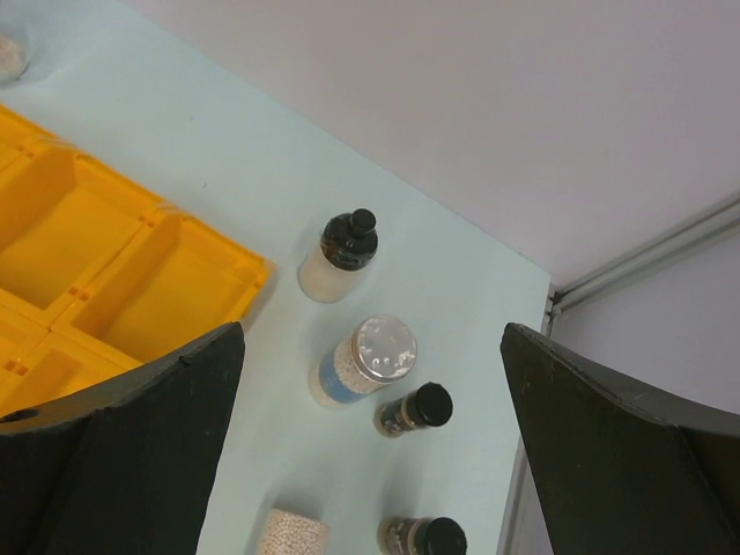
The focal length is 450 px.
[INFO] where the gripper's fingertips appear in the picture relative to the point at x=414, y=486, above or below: above
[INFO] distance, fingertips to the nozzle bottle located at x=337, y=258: 12.4 inches
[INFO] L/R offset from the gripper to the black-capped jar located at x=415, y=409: 1.5 inches right
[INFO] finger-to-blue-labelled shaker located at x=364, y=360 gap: 9.0 inches
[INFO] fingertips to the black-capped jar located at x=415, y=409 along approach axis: 3.6 inches
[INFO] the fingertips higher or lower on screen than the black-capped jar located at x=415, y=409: higher
